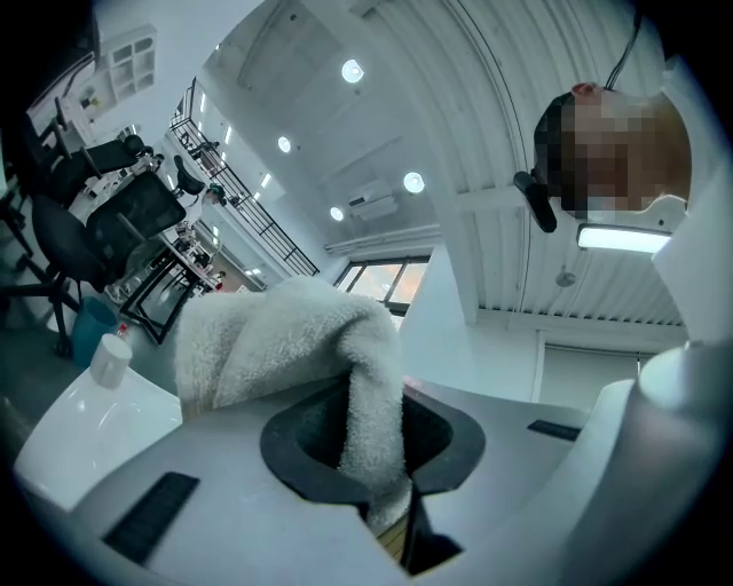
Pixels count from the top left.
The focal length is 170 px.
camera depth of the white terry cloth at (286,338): 0.07m.
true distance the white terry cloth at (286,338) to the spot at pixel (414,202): 4.08m.
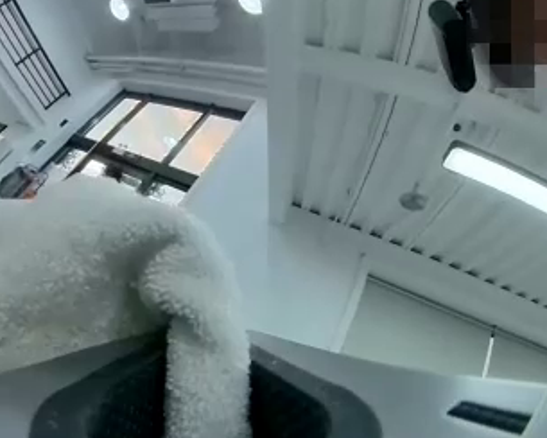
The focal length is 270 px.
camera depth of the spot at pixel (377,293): 2.82m.
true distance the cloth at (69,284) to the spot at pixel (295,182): 2.64m.
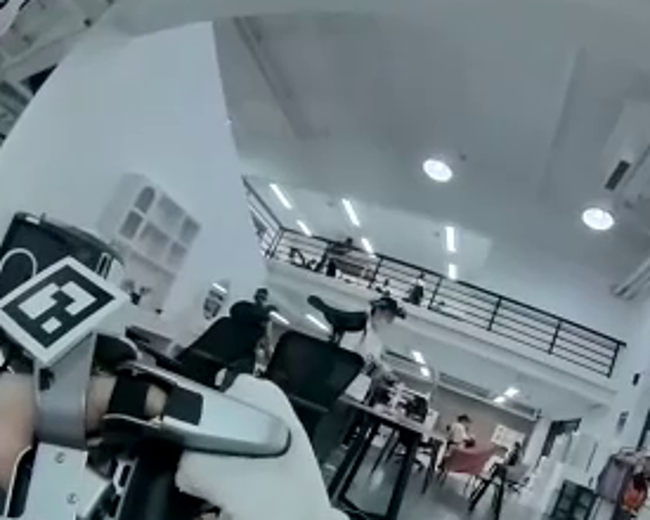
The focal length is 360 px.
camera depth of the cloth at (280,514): 0.17m.
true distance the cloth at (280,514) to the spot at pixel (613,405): 5.32m.
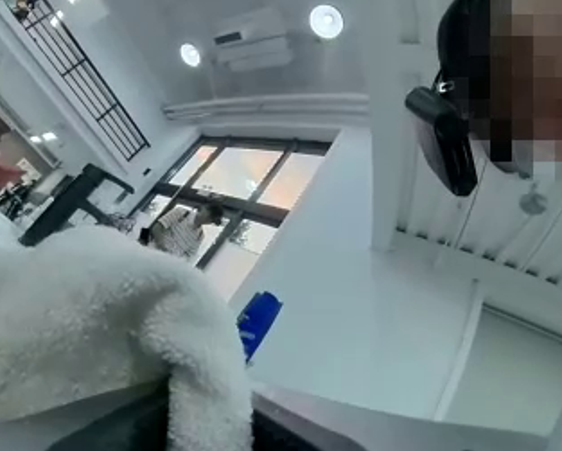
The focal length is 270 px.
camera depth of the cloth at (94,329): 0.07m.
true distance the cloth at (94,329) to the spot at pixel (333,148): 3.97m.
